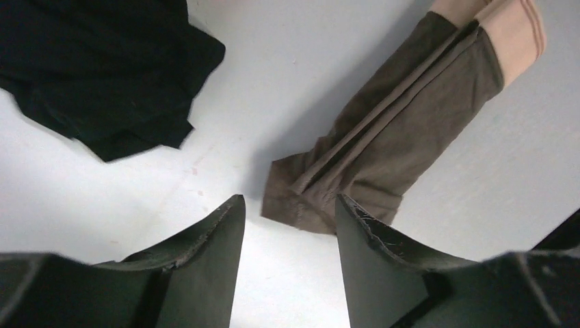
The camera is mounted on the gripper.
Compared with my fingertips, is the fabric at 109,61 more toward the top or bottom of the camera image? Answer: Top
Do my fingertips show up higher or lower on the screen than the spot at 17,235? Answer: Higher
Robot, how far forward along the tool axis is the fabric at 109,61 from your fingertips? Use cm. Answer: 9.2 cm
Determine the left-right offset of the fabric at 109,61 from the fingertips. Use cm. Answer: Left by 11.7 cm
